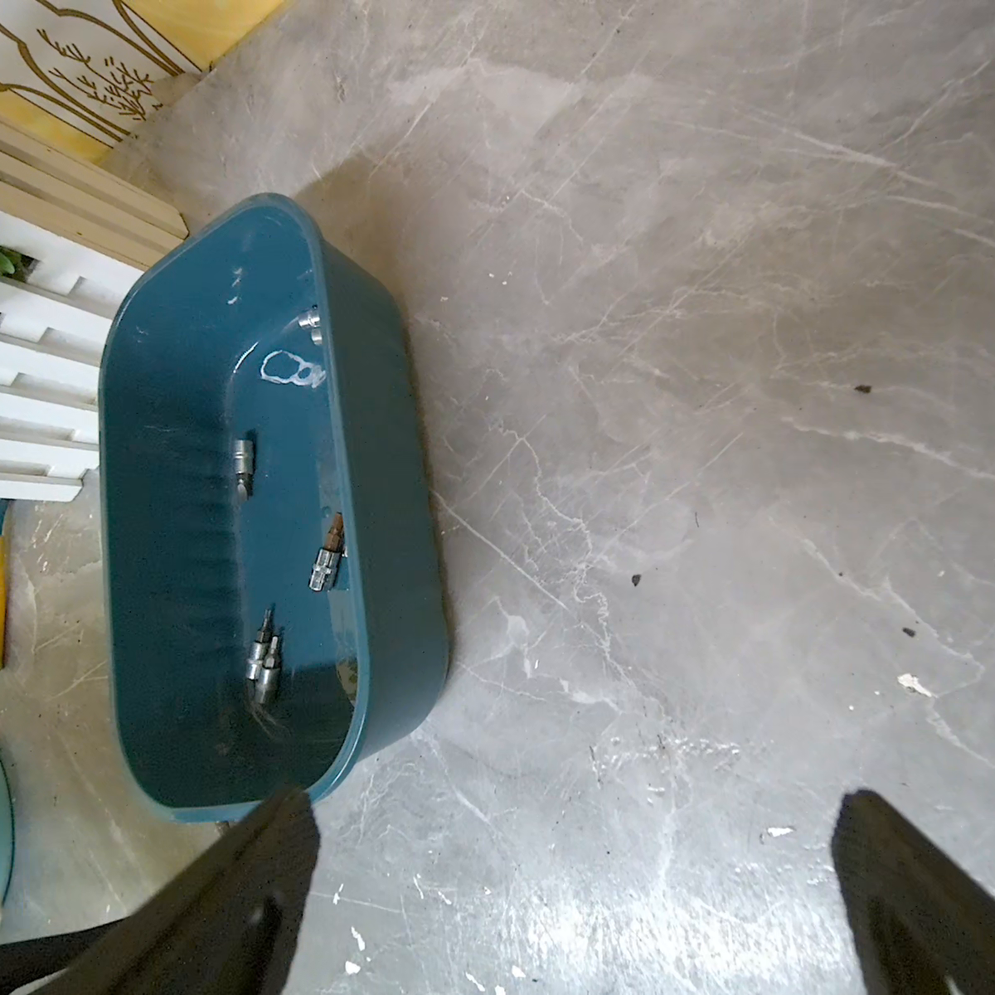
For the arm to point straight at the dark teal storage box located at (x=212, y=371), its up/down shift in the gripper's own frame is 3 mm up.
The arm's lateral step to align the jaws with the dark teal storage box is 211 mm left.
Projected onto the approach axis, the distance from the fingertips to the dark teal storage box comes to 264 mm.
